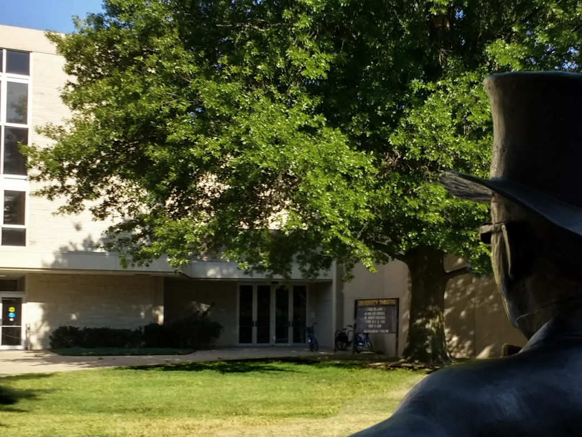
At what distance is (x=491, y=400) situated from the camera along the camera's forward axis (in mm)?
1458

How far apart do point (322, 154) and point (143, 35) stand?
5789 millimetres

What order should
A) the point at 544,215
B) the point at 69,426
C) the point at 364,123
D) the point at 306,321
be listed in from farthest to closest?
the point at 306,321 > the point at 364,123 > the point at 69,426 > the point at 544,215

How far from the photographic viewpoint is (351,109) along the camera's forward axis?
16613 millimetres

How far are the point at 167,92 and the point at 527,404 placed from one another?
1560 cm

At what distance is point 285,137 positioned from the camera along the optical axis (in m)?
15.1

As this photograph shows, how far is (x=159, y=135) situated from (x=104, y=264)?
47.5 ft

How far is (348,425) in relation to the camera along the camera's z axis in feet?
35.7

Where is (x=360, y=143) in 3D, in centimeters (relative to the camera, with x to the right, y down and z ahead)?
(138, -148, 1705)

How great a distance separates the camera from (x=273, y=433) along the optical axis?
1029 cm

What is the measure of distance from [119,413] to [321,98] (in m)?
7.27

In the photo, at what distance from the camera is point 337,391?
15405 millimetres

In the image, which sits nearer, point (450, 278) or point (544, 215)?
point (544, 215)

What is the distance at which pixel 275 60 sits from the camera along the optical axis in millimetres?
16076

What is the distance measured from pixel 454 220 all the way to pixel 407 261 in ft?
17.2

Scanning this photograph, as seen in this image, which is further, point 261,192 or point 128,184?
point 128,184

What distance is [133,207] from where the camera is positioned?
2084 cm

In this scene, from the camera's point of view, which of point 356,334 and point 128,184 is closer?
point 128,184

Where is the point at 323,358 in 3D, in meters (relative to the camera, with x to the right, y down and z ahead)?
(1.00, 4.25, 26.33)

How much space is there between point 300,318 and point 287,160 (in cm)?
2404

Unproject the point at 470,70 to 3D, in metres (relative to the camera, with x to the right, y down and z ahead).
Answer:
(3.51, -2.90, 16.96)

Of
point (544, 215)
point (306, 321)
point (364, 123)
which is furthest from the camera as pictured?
point (306, 321)

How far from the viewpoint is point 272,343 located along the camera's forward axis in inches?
1479
